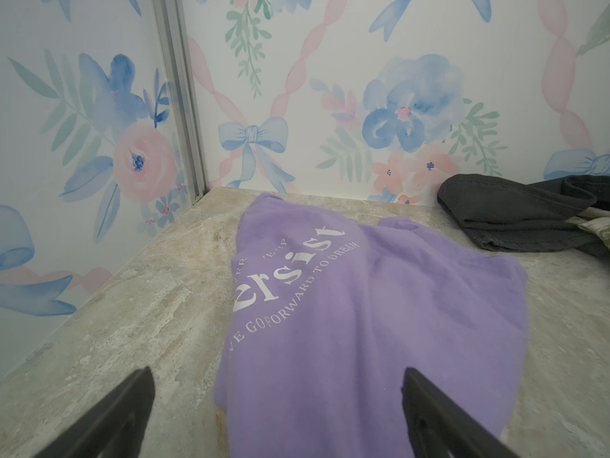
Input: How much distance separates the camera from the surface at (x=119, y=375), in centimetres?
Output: ~19 centimetres
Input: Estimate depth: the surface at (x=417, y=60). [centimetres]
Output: ~42 centimetres
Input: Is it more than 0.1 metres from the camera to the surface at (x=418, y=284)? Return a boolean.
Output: true
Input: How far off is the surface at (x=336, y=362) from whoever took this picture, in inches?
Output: ~7 inches
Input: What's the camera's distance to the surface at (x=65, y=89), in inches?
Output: ~10 inches
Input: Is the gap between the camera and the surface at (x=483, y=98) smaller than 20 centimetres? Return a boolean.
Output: false
